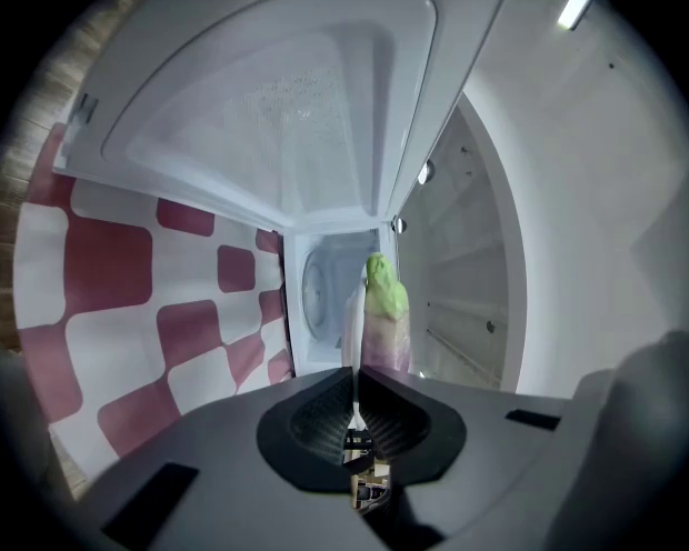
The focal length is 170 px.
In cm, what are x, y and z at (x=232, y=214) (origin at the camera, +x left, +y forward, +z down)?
(16.1, 21.2, -8.8)

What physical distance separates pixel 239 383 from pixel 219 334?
8.3 centimetres

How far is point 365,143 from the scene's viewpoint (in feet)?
0.37

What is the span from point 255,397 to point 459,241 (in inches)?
164.49

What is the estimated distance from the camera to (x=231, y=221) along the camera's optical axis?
224 mm

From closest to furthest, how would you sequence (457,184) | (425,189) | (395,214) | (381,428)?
(381,428) → (395,214) → (457,184) → (425,189)

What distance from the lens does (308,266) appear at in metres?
0.40

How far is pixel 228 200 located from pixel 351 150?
0.15 m

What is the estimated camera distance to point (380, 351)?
0.11 meters

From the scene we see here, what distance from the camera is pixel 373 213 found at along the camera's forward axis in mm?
274

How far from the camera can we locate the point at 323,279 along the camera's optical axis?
0.53 m

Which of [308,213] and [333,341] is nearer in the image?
[308,213]

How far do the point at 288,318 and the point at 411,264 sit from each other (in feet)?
17.68

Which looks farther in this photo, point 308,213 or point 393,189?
point 308,213

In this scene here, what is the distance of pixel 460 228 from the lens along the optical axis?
3134 mm

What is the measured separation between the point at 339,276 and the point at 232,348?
43.4cm

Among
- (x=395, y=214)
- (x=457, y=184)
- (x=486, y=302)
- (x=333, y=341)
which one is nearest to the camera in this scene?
(x=395, y=214)

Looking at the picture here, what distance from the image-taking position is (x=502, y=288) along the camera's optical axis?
202.5 cm

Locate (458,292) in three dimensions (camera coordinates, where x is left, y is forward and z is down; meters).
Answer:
(-2.579, 3.341, 0.379)

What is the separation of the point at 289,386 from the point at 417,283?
5.47 meters

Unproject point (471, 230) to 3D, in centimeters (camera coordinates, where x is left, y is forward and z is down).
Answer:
(-250.1, 277.7, -90.9)

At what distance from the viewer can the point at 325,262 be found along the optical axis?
545mm

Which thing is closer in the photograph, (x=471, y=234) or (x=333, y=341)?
(x=333, y=341)
